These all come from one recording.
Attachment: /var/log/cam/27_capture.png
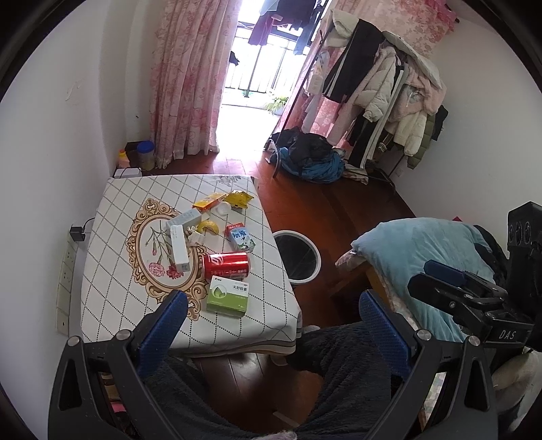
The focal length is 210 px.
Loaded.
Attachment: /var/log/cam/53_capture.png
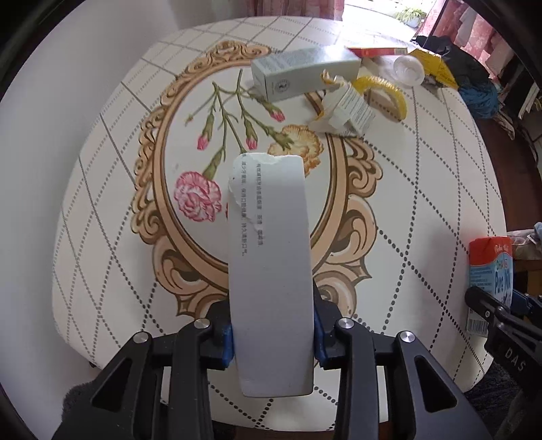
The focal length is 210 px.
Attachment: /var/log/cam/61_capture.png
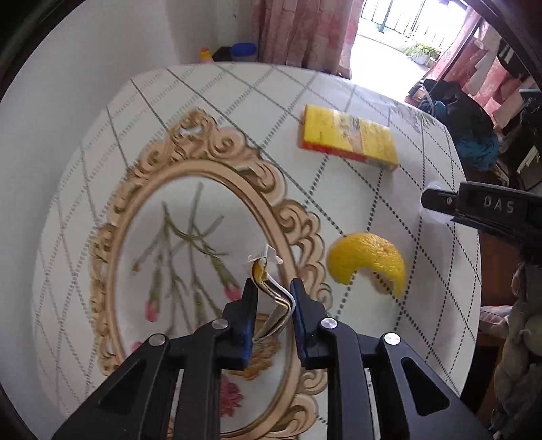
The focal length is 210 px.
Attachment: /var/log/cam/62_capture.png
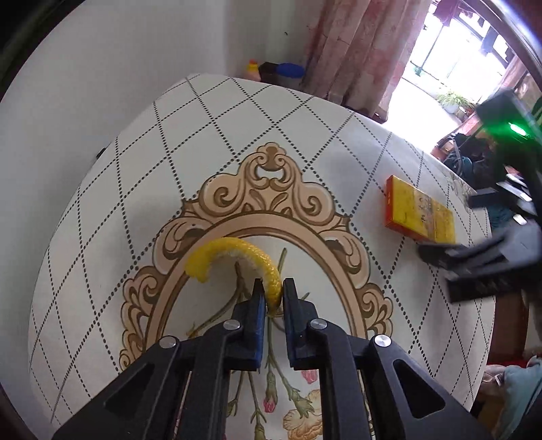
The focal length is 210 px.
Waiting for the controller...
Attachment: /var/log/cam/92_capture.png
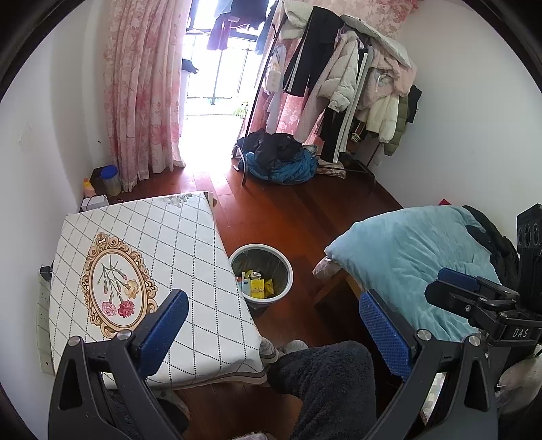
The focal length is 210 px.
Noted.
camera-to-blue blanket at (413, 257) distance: 0.594 meters
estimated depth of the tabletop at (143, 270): 0.452 meters
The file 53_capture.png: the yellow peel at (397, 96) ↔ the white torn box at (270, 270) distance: 0.205 meters
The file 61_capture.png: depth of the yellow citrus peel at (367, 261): 0.136 meters
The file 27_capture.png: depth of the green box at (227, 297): 0.416 meters
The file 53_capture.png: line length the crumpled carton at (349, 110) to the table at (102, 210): 0.247 meters
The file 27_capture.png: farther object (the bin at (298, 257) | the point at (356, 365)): The bin at (298, 257)
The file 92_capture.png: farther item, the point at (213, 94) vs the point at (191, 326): The point at (213, 94)
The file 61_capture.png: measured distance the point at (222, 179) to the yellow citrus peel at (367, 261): 0.126 meters
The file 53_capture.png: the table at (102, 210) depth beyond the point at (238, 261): 0.070 meters
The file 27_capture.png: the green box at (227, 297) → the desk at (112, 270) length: 0.312 meters
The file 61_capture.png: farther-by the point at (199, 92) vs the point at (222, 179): 0.034 meters
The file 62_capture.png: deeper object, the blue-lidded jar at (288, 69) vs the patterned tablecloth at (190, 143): The blue-lidded jar
